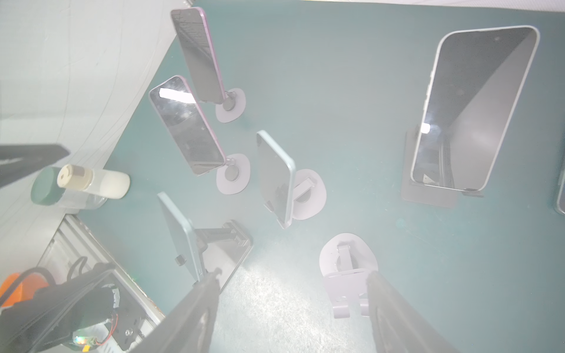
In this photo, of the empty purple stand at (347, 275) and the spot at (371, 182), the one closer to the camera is the empty purple stand at (347, 275).
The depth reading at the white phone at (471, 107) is 19.7 cm.
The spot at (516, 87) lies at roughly 17.9 cm from the camera.
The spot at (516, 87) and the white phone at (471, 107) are 3.3 cm apart.
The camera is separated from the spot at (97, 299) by 38.7 cm.
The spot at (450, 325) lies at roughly 25.2 cm from the camera.
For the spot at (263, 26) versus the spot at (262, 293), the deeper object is the spot at (263, 26).
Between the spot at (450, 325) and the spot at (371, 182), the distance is 19.7 cm.
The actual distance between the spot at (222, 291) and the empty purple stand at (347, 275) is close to 25.3 cm.
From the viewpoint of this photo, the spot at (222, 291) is 36.1 cm away.
